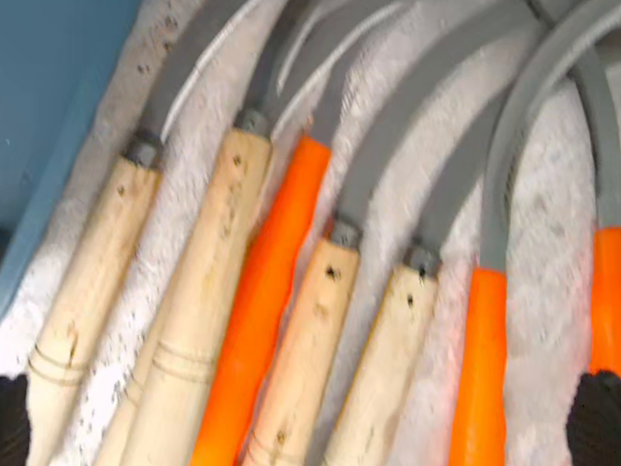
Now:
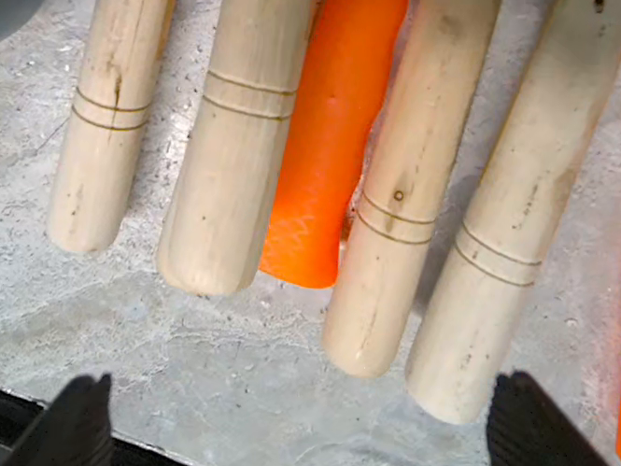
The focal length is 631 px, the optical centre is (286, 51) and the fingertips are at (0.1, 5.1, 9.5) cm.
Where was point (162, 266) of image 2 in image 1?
out of view
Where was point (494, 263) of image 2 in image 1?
out of view
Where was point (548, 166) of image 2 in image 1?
[381, 414]
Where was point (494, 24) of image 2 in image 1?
[347, 310]
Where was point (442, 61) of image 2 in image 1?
[314, 336]
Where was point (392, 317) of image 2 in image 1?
out of view
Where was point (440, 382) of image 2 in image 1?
out of view
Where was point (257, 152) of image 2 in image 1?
[189, 406]
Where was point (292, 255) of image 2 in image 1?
out of view
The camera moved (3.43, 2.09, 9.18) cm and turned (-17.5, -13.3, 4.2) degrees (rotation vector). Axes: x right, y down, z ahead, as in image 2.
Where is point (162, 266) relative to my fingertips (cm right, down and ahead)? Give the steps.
Match in image 1: out of view, so can't triangulate
Estimated depth ≈ 15.9 cm
Right of the camera ≈ -3.1 cm
Down from the camera ≈ 5.1 cm
From the fingertips = (right, down, depth) − fingertips = (-3.1, 5.1, 15.9) − (0.1, 5.1, 9.5) = (-3.2, 0.0, 6.4) cm
Between the fingers? no
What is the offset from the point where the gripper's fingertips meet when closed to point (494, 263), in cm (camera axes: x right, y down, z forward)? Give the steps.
Match in image 1: out of view, so can't triangulate
Estimated depth ≈ 16.9 cm
Right of the camera ≈ 5.6 cm
Down from the camera ≈ 5.3 cm
From the fingertips = (right, down, depth) − fingertips = (5.6, 5.3, 16.9) − (0.1, 5.1, 9.5) = (5.5, 0.2, 7.4) cm
Between the fingers? no
